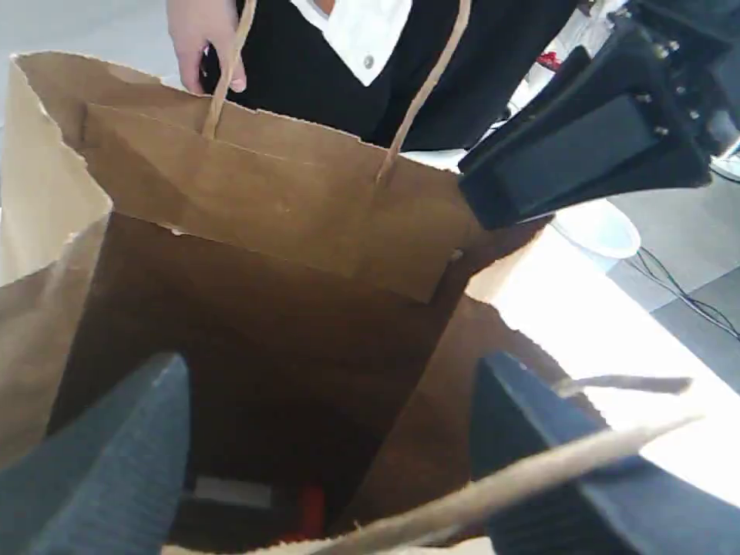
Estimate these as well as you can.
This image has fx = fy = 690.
**Question:** Give me the depth of the surface at (66, 231).
**Answer:** 20.3 centimeters

**Question:** What is the distance between the surface at (624, 337) and the surface at (521, 310), measured point to point?
**Answer:** 10.9 centimeters

**Question:** What is the range offset of the surface at (521, 310) behind the surface at (368, 271)?
**Answer:** 34.4 centimeters

**Question:** Tell me if the surface at (624, 337) is nearer to the camera than 120 centimeters. Write 1 for yes and 0 for no.
**Answer:** 1

**Question:** Find the depth of the surface at (718, 338).
**Answer:** 235.8 centimeters

**Question:** Let me know the depth of the surface at (126, 210).
**Answer:** 28.5 centimeters

**Question:** Please report the distance between the lens and the surface at (287, 73).
**Answer:** 74.6 centimeters

